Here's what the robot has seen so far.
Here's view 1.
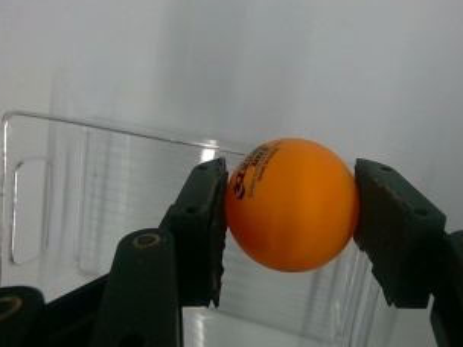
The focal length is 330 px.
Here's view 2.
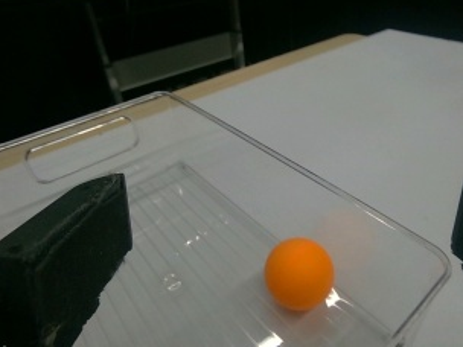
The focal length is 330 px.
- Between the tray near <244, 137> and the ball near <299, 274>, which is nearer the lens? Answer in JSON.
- {"value": "ball"}
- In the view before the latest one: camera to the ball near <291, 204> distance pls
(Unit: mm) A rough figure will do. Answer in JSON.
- {"value_mm": 75}
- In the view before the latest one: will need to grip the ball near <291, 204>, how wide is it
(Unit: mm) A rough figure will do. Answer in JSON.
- {"value_mm": 34}
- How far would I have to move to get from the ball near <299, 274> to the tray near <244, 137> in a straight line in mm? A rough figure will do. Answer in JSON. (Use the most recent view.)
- {"value_mm": 95}
